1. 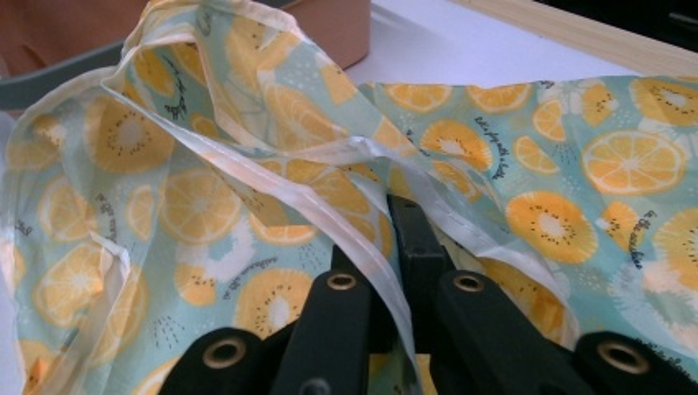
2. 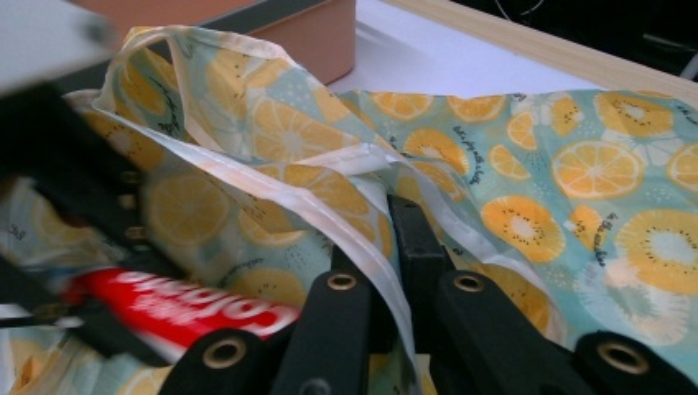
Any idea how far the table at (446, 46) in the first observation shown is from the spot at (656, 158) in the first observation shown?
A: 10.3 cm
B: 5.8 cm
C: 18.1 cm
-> C
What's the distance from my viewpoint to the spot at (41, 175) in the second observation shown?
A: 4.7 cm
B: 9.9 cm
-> B
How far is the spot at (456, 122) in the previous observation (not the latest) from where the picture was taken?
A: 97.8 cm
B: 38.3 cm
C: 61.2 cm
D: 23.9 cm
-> D
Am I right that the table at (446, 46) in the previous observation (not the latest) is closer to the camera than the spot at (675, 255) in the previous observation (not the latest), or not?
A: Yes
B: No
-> B
